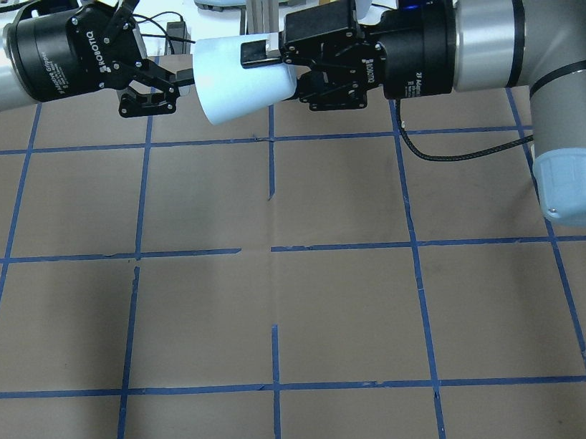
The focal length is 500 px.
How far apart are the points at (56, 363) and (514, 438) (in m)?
0.72
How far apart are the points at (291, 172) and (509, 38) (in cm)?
57.7
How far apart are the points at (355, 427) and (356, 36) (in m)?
0.56
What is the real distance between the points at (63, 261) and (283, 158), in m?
0.45
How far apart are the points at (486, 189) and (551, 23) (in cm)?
56.7
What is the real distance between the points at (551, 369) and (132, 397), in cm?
65.5
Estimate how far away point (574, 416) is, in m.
0.74
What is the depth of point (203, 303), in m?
0.86
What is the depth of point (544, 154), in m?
0.38
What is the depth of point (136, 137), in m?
1.00
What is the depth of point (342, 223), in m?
0.90
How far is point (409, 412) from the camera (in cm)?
76.6
